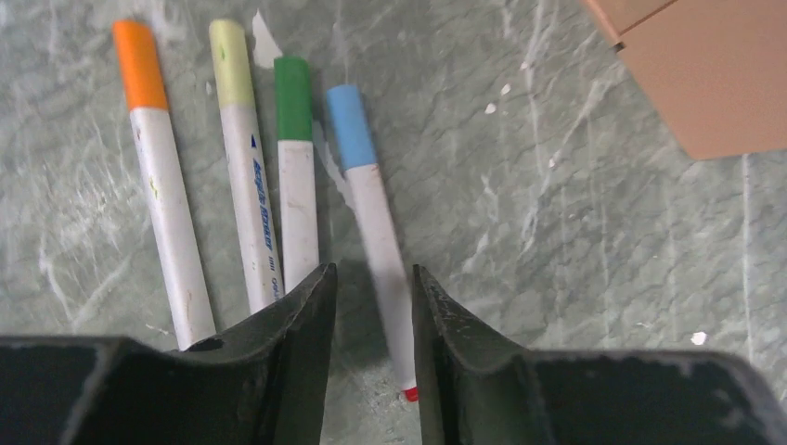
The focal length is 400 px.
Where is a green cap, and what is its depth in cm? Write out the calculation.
Pixel: (290, 67)
Edges: (291, 57), (295, 139)
Apparent size = √((295 − 291)² + (139 − 57)²) = 82 px
Real size ≈ 3.0 cm
Depth = focal length × real size ÷ apparent size = 400 × 3.0 ÷ 82 = 14.6 cm
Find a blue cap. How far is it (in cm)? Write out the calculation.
Pixel: (345, 107)
Edges: (340, 85), (360, 165)
Apparent size = √((360 − 340)² + (165 − 85)²) = 82 px
Real size ≈ 3.1 cm
Depth = focal length × real size ÷ apparent size = 400 × 3.1 ÷ 82 = 15.1 cm
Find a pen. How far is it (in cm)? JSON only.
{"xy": [135, 45], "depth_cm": 13.7}
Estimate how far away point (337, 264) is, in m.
0.159
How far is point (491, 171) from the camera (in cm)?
16.7
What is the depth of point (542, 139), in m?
0.170
